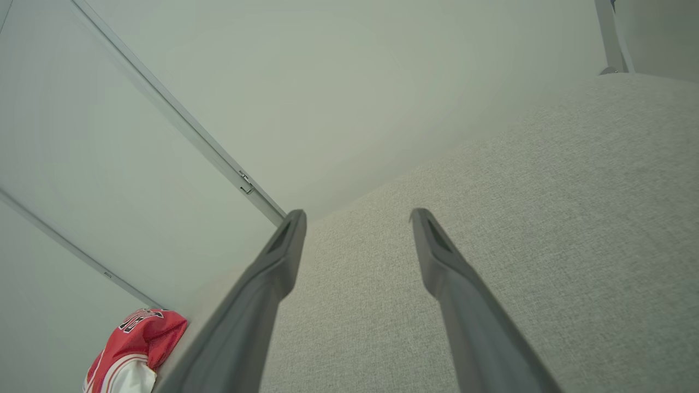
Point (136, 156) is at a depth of 0.816 metres.
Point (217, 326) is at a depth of 0.062 metres.
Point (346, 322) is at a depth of 0.267 metres.
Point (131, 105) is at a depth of 0.732 metres.
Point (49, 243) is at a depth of 1.030 metres.
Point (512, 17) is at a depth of 0.511 metres.
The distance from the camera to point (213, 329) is 0.061 metres.
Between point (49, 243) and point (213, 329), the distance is 1.535 metres.
